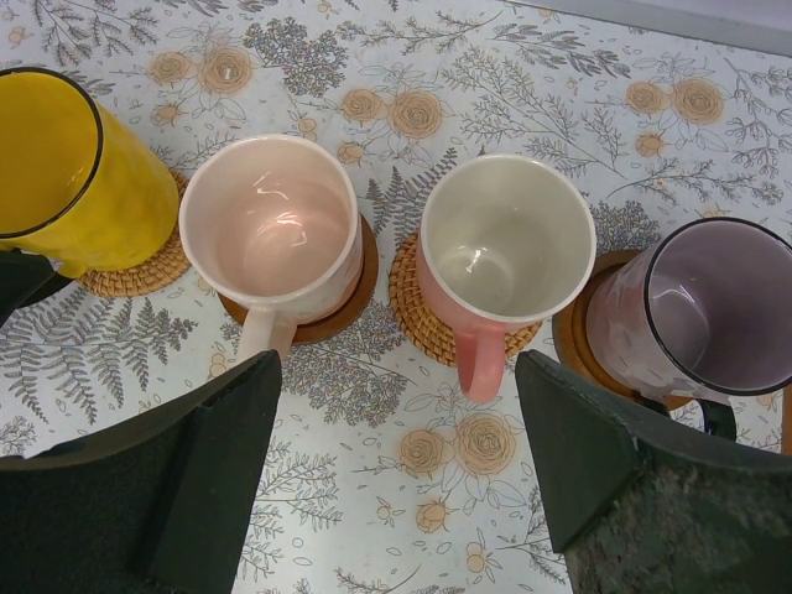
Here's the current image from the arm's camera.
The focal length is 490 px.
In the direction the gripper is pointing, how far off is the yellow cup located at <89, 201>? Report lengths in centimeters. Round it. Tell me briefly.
About 10 cm along the axis.
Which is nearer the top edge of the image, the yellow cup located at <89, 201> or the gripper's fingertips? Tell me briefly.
The yellow cup located at <89, 201> is nearer the top of the image than the gripper's fingertips.
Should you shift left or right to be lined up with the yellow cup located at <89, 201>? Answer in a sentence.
I'd say left.
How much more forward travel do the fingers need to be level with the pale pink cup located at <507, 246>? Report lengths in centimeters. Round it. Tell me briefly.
Approximately 14 cm.
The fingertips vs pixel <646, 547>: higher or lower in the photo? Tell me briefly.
In the photo, the fingertips appear higher than pixel <646, 547>.
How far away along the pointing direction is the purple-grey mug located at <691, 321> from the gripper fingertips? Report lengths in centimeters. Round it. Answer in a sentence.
It's 11 cm.
